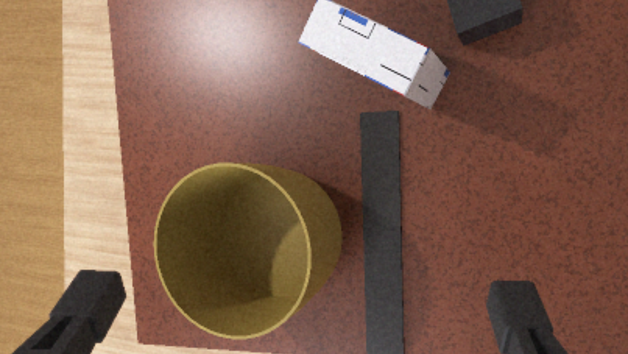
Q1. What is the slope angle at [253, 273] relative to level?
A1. About 1°

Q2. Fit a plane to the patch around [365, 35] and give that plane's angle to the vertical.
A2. About 90°

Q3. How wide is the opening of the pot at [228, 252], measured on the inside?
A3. About 10.9 cm

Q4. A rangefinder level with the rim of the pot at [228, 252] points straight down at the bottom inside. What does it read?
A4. About 7.5 cm

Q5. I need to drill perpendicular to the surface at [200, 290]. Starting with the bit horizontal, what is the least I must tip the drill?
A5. About 3°

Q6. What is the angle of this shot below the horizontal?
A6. About 69°

